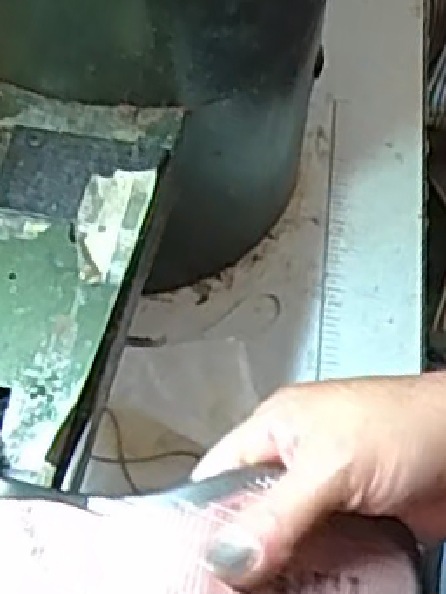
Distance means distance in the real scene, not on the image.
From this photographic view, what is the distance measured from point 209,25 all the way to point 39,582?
0.235 metres

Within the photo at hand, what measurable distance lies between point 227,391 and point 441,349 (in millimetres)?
870

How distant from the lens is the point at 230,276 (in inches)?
24.69

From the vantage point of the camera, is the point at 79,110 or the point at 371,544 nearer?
the point at 371,544

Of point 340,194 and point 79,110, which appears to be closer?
point 79,110

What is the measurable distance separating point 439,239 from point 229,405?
0.837 meters

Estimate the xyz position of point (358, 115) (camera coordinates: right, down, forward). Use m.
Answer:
(0.097, -0.129, 0.688)

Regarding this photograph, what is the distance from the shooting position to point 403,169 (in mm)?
671

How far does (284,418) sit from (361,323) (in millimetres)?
251

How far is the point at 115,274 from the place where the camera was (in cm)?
42.0

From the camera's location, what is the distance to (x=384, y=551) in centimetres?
38.5

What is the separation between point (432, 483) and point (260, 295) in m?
0.277

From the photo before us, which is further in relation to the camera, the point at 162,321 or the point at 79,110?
the point at 162,321

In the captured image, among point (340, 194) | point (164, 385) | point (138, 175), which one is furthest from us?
point (340, 194)

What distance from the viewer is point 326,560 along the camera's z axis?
1.225 ft

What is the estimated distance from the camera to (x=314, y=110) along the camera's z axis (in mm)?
681

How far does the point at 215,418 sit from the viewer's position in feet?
1.857

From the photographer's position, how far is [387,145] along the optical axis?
0.680 metres

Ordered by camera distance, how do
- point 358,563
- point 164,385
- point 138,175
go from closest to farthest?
point 358,563 → point 138,175 → point 164,385

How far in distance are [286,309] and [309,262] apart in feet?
0.122

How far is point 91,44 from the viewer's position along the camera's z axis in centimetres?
42.4

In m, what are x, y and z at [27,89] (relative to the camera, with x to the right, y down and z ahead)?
(-0.092, -0.098, 0.456)

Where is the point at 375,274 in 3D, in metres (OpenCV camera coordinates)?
(0.099, -0.015, 0.632)
